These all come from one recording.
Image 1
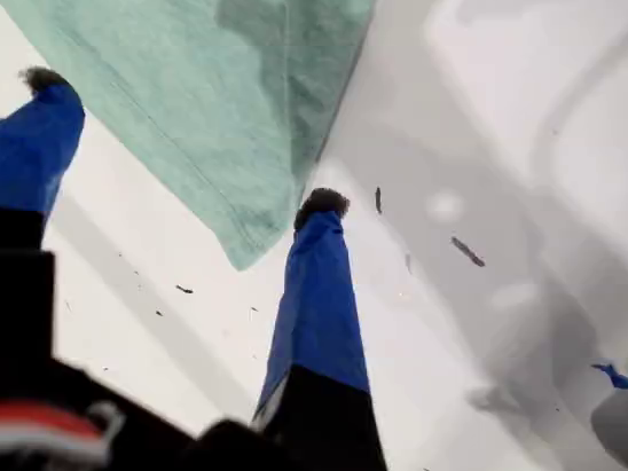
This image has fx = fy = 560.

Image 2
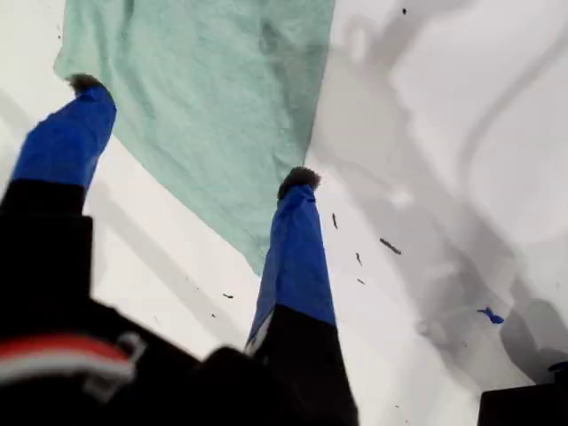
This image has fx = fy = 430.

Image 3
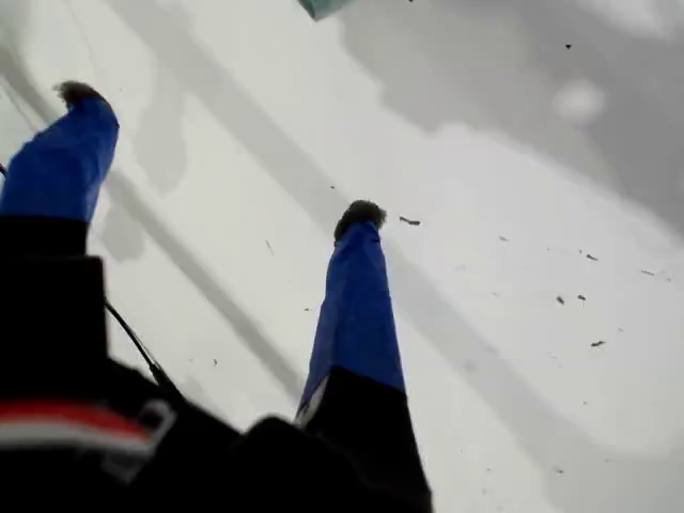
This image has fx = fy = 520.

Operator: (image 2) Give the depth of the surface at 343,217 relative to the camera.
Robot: 303 millimeters.
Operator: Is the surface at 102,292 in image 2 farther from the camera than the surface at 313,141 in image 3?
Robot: Yes.
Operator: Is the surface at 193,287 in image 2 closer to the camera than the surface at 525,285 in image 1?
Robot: No.
